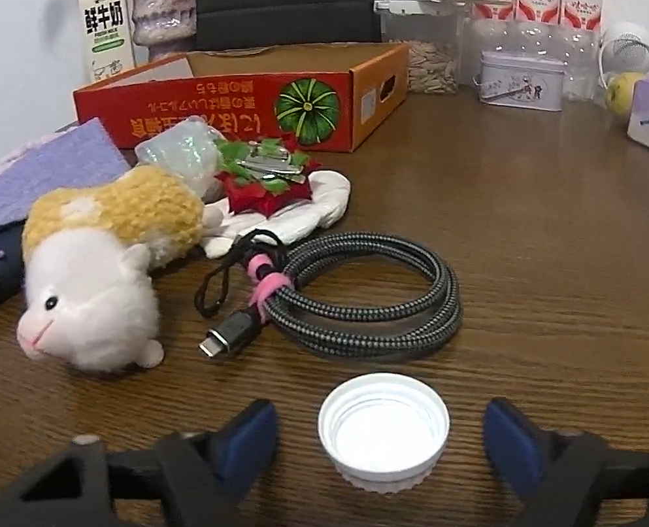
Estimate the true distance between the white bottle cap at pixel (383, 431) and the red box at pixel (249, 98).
33.5 cm

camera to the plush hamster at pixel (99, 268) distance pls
18.3 cm

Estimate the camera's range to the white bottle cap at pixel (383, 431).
14.4 cm

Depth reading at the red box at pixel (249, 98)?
40.3 cm

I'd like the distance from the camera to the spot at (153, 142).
29.6 cm

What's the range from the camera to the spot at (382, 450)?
13.8 cm

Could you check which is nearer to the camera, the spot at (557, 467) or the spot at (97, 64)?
the spot at (557, 467)

